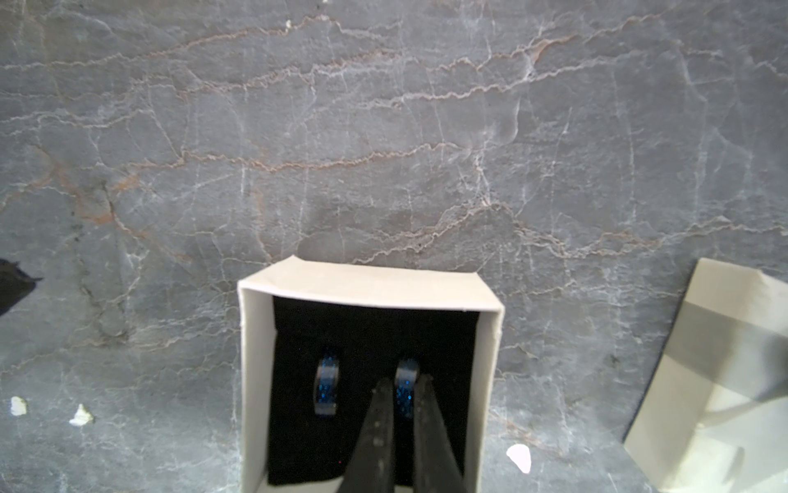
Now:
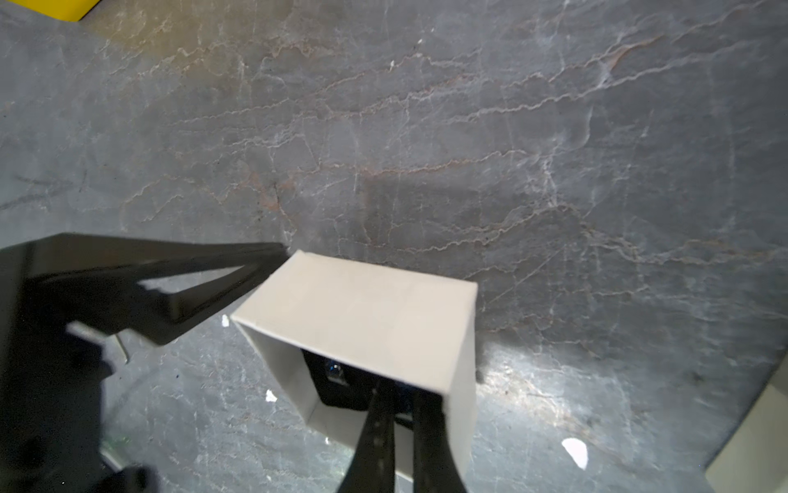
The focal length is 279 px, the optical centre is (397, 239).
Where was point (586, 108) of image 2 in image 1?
[513, 101]
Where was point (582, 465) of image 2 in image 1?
[526, 469]
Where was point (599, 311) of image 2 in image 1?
[534, 311]
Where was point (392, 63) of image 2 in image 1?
[287, 23]
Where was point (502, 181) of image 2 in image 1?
[433, 178]
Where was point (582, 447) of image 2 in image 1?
[526, 451]
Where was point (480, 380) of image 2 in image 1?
hidden
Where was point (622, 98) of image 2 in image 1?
[545, 93]
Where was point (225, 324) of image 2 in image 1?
[19, 412]
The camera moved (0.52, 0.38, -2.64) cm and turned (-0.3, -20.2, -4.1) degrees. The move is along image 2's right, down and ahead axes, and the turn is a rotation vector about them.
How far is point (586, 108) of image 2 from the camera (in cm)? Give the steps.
Match in image 1: (513, 101)
Lens distortion: small, but non-square pixels can throw off triangulation
Depth ≈ 10.5 cm
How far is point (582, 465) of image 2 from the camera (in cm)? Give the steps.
Match in image 1: (526, 469)
Lens distortion: small, but non-square pixels can throw off triangulation
Depth ≈ 11.6 cm
